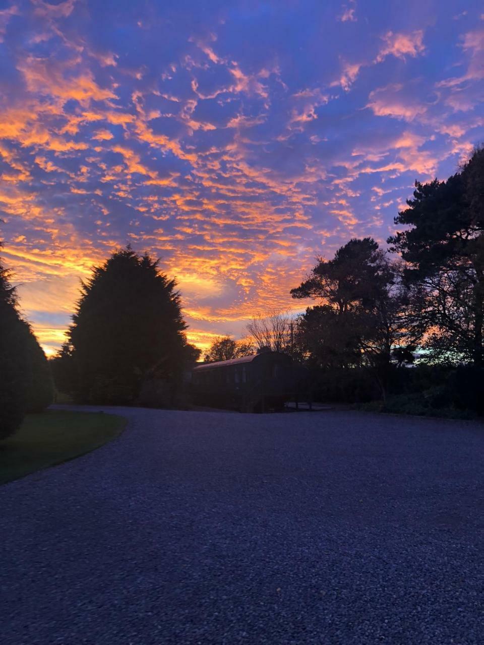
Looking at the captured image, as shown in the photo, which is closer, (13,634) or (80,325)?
(13,634)

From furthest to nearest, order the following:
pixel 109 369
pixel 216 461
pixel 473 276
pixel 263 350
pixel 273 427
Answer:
pixel 263 350 → pixel 109 369 → pixel 473 276 → pixel 273 427 → pixel 216 461

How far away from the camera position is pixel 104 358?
2467cm

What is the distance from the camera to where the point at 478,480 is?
685 cm

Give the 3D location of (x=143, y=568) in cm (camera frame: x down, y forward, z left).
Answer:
(188, 362, 75)

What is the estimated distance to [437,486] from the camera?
21.3 ft

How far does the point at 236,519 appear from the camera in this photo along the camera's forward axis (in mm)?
4859

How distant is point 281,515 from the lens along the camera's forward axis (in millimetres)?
5043

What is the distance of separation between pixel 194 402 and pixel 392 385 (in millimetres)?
14010

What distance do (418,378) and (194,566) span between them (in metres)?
19.0

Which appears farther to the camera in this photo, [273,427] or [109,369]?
[109,369]

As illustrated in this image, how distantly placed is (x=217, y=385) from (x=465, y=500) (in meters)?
23.7

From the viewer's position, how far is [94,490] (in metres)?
5.98

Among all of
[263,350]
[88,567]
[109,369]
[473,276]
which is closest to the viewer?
[88,567]

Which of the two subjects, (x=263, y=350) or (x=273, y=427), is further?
(x=263, y=350)

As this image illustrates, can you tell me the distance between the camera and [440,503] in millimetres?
5621

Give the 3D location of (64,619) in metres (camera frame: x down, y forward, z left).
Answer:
(1.80, 2.88, 1.08)

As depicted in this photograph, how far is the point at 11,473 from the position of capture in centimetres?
684

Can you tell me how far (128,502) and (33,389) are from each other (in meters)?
12.7

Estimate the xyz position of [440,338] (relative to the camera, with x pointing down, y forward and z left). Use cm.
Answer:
(59, 1773, -744)

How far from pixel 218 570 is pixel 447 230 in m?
19.1

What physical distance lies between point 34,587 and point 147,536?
46.6 inches

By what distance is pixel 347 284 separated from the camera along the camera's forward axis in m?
24.4
